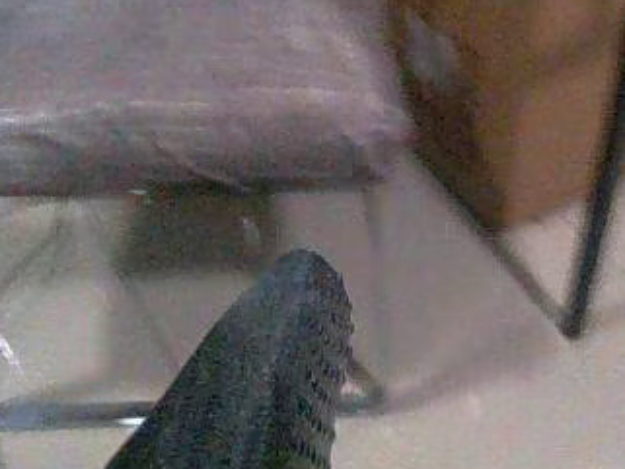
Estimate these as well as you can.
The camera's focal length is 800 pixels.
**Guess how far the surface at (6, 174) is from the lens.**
58.8 cm

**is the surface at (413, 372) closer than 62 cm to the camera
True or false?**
False

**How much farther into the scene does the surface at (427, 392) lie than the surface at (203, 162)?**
27.7 cm

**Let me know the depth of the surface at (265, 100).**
57.2 cm

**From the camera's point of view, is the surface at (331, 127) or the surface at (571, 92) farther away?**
The surface at (571, 92)

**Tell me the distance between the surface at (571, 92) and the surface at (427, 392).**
36.6 cm

